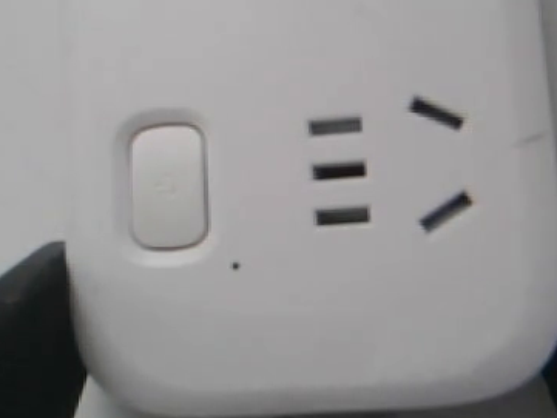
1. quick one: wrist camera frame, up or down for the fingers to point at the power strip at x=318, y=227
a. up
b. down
a
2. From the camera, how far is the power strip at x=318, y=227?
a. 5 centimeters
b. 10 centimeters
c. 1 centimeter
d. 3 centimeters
b
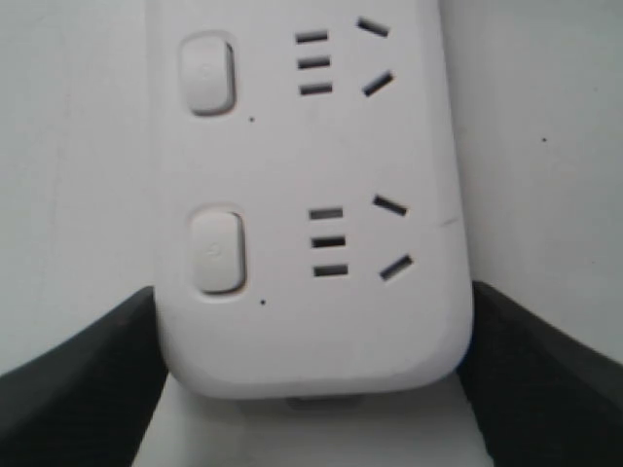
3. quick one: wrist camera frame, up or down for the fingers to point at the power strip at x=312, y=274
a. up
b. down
a
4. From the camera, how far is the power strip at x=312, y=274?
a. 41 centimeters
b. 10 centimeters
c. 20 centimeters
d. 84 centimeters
b
